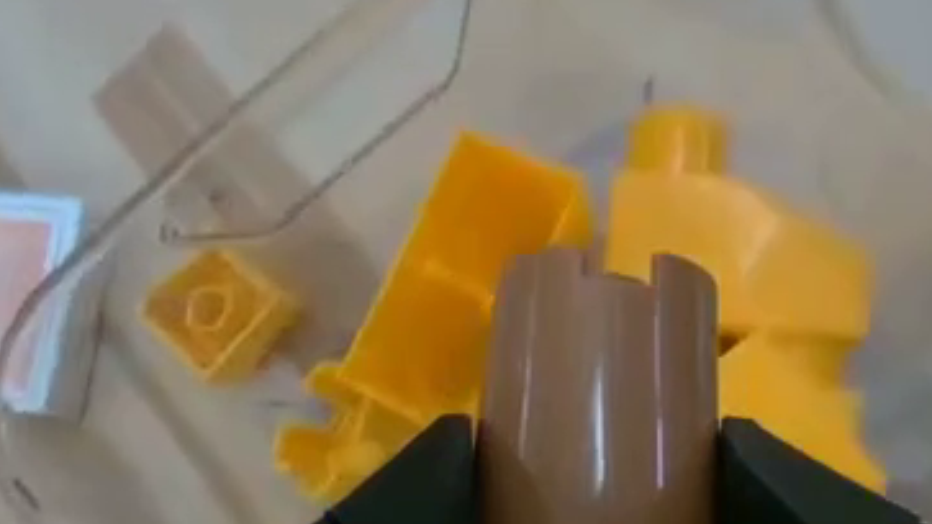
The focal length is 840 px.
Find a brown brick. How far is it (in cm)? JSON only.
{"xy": [599, 422], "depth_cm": 9.6}
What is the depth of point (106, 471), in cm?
25.9
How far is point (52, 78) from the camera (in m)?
0.282
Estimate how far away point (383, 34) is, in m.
0.264
